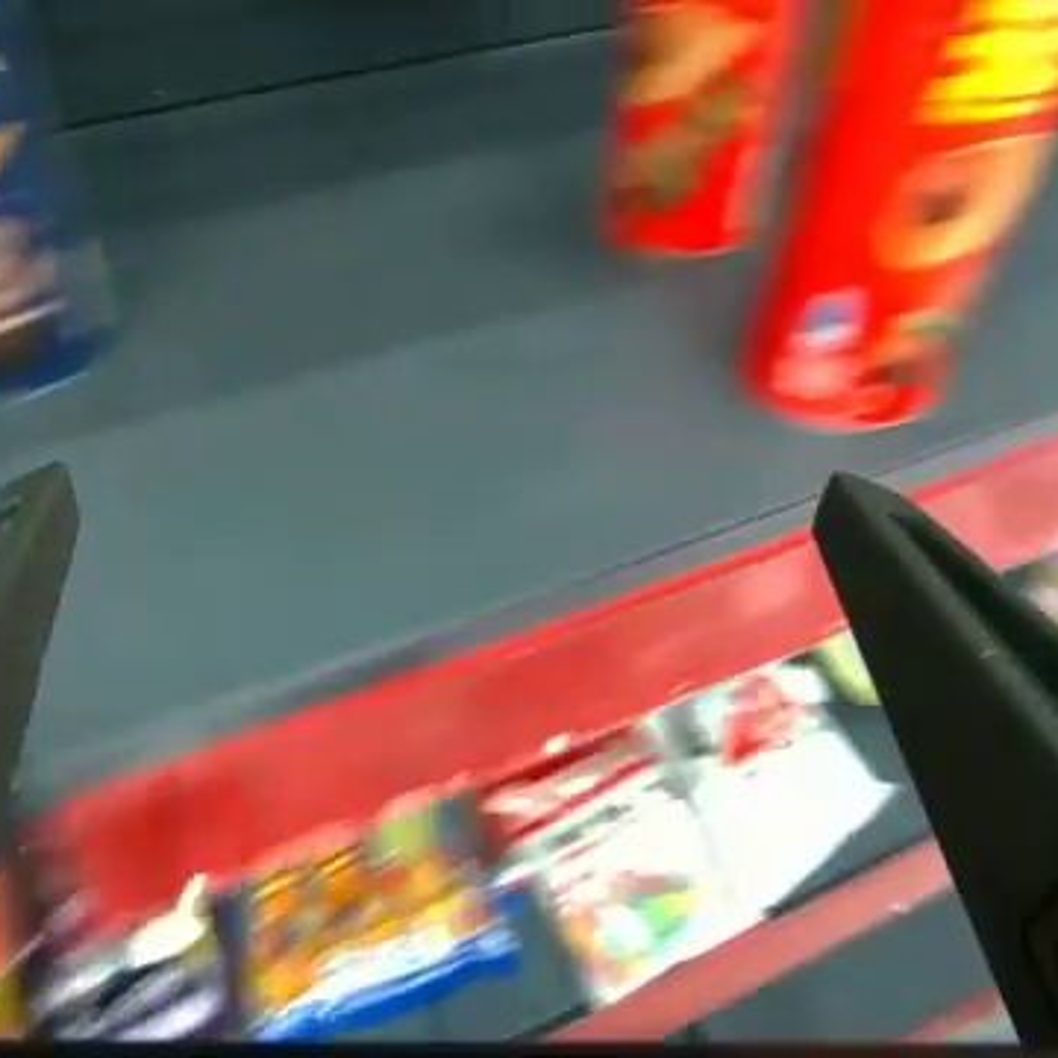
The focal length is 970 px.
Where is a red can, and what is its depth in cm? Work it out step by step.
Pixel: (959, 69)
Opposite edges: (816, 145), (1006, 232)
Span in pixels = √((1006 − 816)² + (232 − 145)²) = 209 px
True span ≈ 6.1 cm
Depth = focal length × true span ÷ span in pixels = 970 × 6.1 ÷ 209 = 28.3 cm
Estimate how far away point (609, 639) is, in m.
0.288
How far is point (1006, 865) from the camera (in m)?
0.090
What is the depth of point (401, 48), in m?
0.467
